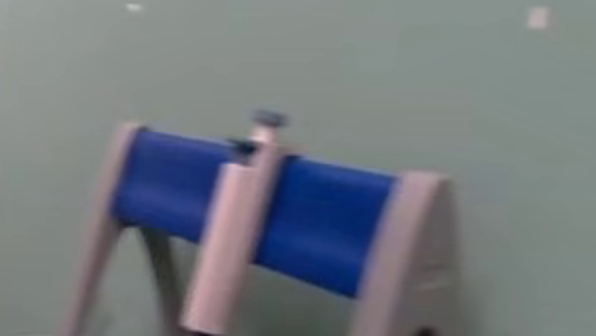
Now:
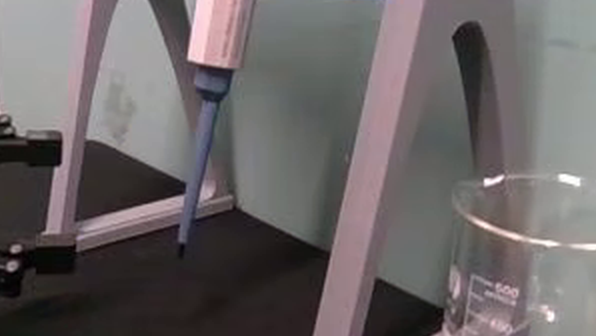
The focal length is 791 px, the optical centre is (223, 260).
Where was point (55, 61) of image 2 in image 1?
[40, 264]
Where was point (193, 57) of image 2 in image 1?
[188, 323]
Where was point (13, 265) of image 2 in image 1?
out of view
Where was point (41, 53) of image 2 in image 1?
[27, 255]
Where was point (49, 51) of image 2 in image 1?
[35, 254]
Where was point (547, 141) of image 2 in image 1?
out of view
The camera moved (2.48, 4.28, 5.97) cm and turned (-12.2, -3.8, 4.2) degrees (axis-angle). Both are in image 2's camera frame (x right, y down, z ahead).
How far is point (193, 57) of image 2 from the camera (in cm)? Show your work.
Same point in image 1: (188, 323)
Lens distortion: small
Corrected for the turn = (188, 323) rotated by (12.2, 3.8, -4.2) degrees = (239, 154)
Parallax in y = 154 - 57 = 97 px
Pixels from centre = 154 - 260 = -106 px
Depth = (focal length × move down - pixels from centre × move ahead) / parallax = (791 × 4.28 - (-106) × 5.97) / 97 = (3385.48 - (-632.82)) / 97 = 4018.3 / 97 = 41.4 cm
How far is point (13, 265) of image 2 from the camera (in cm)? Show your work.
Same point in image 1: out of view, so can't triangulate
Depth ≈ 33.9 cm
